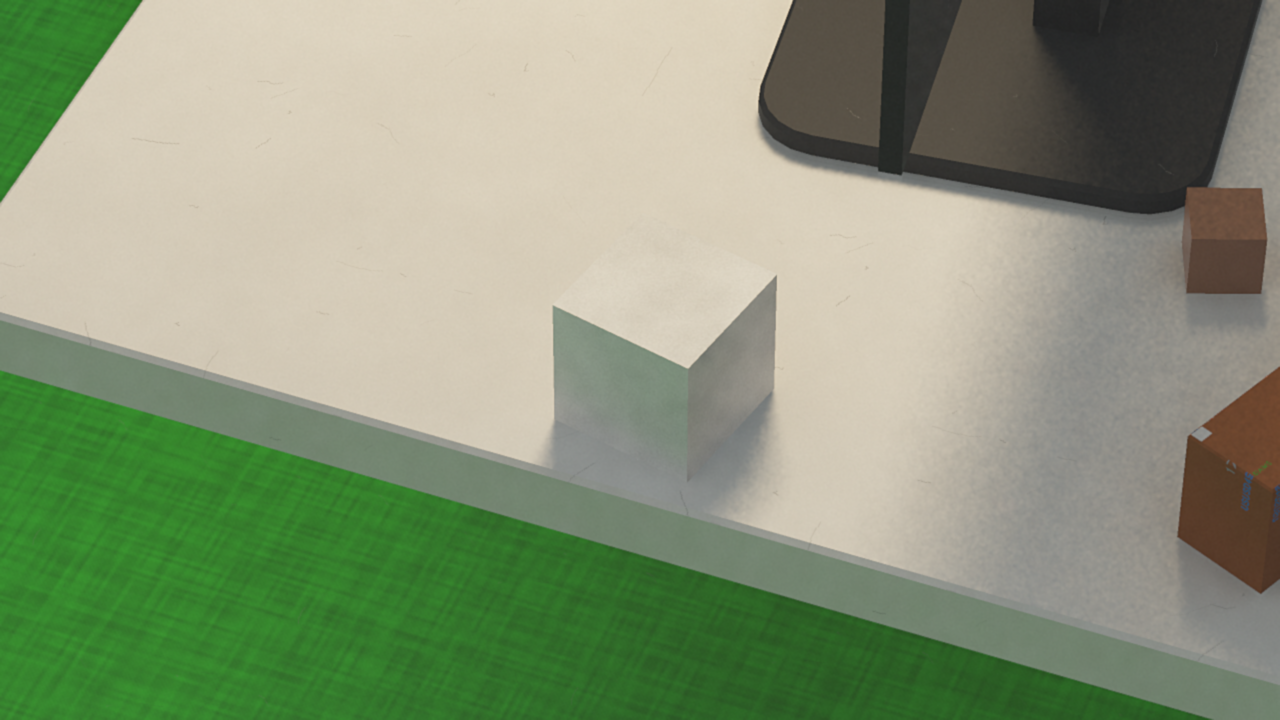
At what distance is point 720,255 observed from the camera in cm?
185.2

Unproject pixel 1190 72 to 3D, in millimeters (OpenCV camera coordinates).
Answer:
(204, -106, 1988)

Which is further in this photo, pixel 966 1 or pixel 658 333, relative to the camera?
pixel 966 1

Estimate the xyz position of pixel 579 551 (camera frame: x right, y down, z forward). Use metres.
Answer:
(-0.034, 0.109, 3.059)

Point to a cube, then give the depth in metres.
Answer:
(1224, 240), 1.900 metres

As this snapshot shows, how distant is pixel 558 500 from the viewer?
1.863m

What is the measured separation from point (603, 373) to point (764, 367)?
0.205 feet

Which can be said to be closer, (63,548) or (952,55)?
(952,55)

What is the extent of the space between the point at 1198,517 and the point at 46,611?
1.320 metres

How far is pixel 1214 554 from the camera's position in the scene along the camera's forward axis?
1821 mm

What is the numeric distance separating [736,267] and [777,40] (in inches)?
7.07

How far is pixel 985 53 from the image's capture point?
1.995 metres

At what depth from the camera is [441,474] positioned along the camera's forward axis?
1.877 metres

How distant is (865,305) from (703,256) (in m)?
0.087

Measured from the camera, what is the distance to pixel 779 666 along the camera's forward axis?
2996mm

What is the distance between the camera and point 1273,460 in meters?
1.788

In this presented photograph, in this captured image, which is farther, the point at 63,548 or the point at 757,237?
the point at 63,548

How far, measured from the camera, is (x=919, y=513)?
1.841 meters
